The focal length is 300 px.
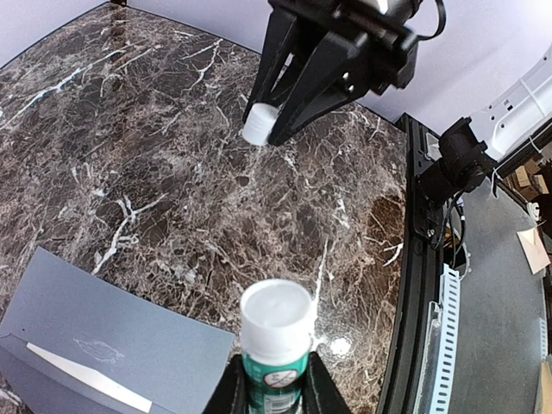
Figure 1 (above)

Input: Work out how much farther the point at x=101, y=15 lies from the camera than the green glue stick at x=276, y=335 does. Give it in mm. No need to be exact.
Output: 382
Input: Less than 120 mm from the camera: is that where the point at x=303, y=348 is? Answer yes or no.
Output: yes
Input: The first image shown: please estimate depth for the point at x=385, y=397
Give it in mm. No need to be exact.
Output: 276
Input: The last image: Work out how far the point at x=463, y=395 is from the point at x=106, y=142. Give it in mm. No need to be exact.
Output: 586
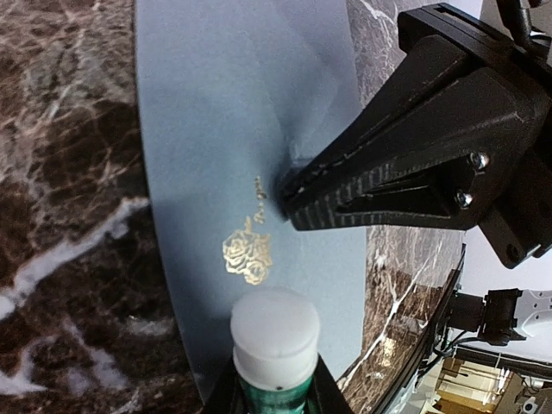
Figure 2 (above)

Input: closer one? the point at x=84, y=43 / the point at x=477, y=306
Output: point at x=84, y=43
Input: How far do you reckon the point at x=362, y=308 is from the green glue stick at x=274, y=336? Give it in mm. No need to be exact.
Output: 132
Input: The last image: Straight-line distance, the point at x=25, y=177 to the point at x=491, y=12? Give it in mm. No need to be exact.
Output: 152
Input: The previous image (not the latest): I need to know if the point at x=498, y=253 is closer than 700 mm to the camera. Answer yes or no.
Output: yes
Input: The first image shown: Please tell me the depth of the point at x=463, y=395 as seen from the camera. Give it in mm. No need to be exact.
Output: 297
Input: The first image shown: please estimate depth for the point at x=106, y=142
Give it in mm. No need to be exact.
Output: 320
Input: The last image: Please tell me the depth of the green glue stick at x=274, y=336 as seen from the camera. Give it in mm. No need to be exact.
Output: 51
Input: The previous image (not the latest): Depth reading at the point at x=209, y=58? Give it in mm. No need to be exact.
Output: 461
